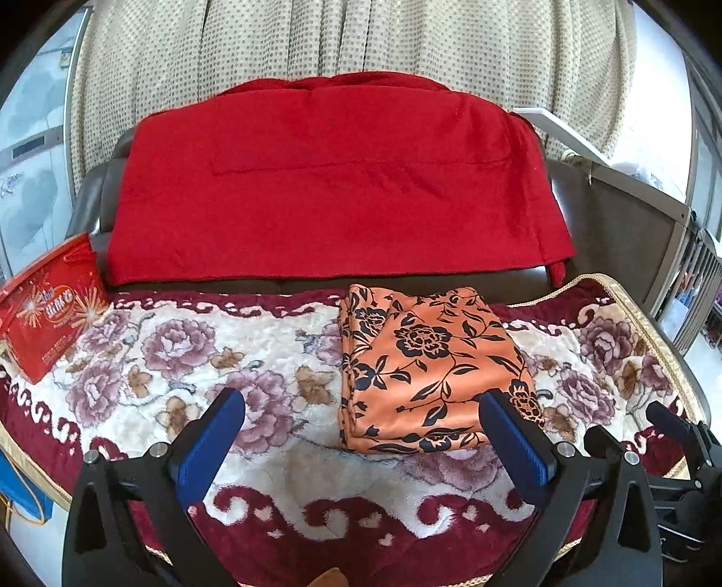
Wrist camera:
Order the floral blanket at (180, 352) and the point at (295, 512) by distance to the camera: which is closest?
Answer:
point at (295, 512)
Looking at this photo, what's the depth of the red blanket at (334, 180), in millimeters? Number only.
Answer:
545
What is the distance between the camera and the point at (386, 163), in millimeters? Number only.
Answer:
543
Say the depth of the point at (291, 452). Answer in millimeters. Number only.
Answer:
270
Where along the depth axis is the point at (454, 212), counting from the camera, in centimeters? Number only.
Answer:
55
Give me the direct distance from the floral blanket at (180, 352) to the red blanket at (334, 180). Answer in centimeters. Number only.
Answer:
45
